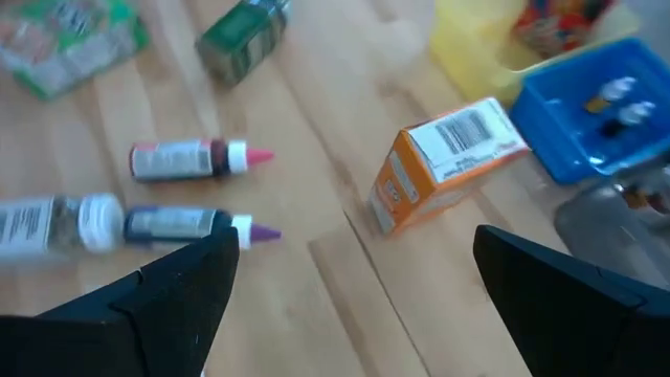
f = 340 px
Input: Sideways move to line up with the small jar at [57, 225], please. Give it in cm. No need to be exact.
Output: left by 22
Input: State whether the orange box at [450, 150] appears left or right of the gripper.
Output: right
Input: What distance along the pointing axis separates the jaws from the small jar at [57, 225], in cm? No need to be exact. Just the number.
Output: 13
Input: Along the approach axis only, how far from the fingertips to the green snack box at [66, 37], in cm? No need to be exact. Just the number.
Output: 26
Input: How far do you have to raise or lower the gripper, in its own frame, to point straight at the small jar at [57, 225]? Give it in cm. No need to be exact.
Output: down by 6
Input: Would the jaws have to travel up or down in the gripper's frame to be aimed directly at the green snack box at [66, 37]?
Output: up
